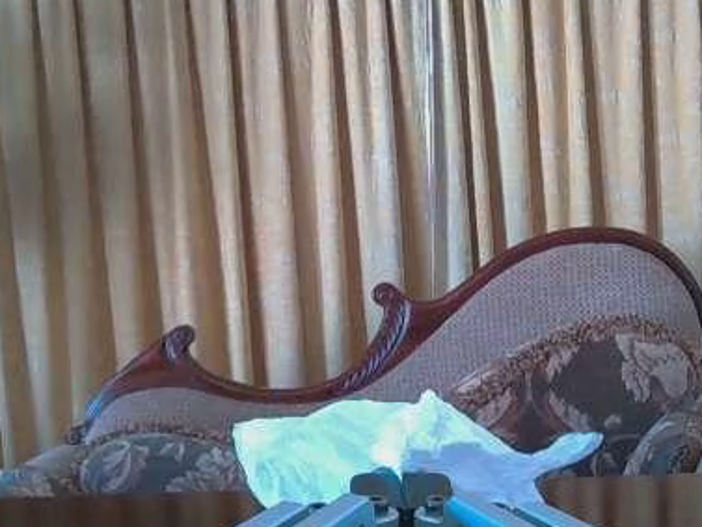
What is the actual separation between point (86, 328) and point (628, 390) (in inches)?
73.28

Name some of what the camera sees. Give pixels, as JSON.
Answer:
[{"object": "crumpled white paper scrap", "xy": [388, 440]}]

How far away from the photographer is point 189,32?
253.1 cm

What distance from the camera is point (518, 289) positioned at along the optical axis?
6.070 ft

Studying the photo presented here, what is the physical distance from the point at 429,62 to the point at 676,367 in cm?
132.1

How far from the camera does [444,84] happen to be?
2436 millimetres

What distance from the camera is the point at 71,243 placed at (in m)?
2.585

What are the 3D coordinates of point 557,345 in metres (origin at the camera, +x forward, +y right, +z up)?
(1.614, 0.462, -0.184)

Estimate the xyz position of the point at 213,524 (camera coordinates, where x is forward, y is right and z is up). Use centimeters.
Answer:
(63.9, -12.3, -23.4)

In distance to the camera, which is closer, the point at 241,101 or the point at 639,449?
the point at 639,449

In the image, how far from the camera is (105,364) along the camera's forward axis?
101.99 inches

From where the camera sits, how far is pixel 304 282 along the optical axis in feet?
8.146

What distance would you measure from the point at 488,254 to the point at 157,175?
1162mm

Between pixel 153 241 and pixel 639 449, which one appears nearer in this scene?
pixel 639 449

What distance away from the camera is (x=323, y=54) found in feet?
8.129

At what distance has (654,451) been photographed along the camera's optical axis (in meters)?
1.325

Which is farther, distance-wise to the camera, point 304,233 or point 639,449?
point 304,233

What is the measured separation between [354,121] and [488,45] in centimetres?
50.6
